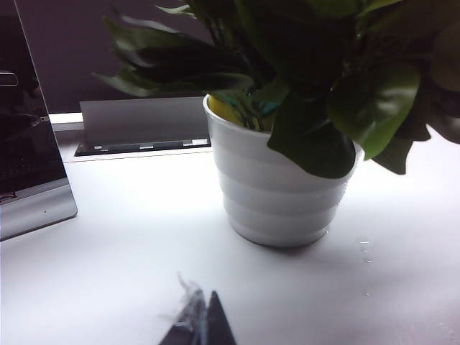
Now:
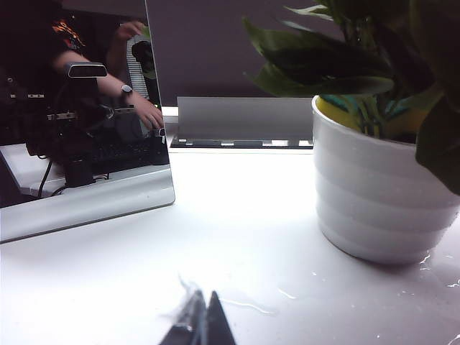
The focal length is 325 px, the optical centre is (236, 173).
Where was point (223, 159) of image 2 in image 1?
[135, 163]
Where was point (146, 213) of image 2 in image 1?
[47, 228]
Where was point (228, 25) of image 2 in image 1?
[126, 27]
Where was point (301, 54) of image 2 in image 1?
[161, 54]
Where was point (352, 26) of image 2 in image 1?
[216, 26]
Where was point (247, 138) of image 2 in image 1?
[162, 140]
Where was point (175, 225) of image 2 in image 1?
[78, 238]
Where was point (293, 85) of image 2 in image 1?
[153, 85]
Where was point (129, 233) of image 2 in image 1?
[26, 253]
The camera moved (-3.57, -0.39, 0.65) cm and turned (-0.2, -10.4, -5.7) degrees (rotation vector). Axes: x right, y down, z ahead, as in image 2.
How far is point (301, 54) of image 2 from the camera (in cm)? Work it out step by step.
In image 1: (161, 54)
Lens distortion: small
With the camera's turn undone = (161, 54) rotated by (0.2, 10.4, 5.7) degrees = (233, 51)
Disparity in x = 233 - 301 = -68 px
Pixels from centre = 233 - 236 = -3 px
Depth = (focal length * move right - pixels from centre * move ahead) / disparity = (325 * (-3.57) - (-3) * 0.65) / (-68) = (-1160.25 - (-1.95)) / (-68) = -1158.3 / (-68) = 17.0 cm
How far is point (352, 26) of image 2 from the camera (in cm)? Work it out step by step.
In image 1: (216, 26)
Lens distortion: small
With the camera's turn undone = (216, 26) rotated by (0.2, 10.4, 5.7) degrees = (290, 25)
Disparity in x = 290 - 352 = -62 px
Pixels from centre = 290 - 236 = 54 px
Depth = (focal length * move right - pixels from centre * move ahead) / disparity = (325 * (-3.57) - 54 * 0.65) / (-62) = (-1160.25 - 35.1) / (-62) = -1195.35 / (-62) = 19.3 cm
